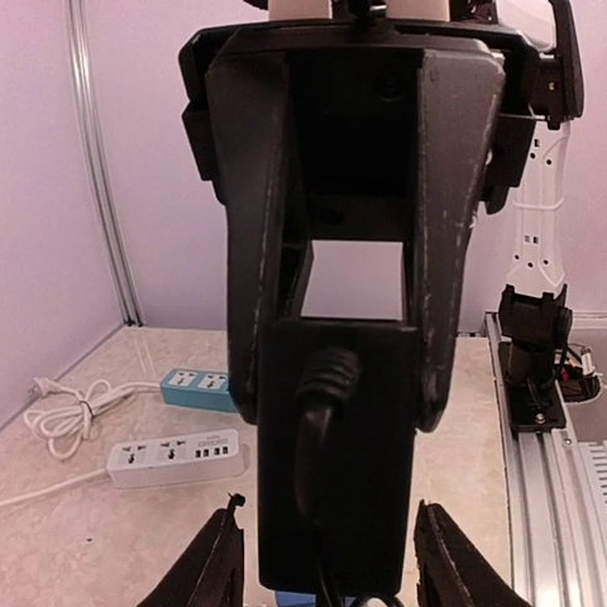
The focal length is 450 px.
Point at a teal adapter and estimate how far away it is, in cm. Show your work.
Pixel: (185, 388)
Opposite edges: (198, 408), (201, 371)
Size in pixels = √((201 − 198)² + (408 − 371)²) = 37 px
Real size ≈ 5.2 cm
Depth = focal length × real size / size in pixels = 450 × 5.2 / 37 = 63.2 cm
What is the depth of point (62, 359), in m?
0.73
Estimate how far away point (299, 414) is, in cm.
6.5
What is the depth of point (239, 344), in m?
0.07
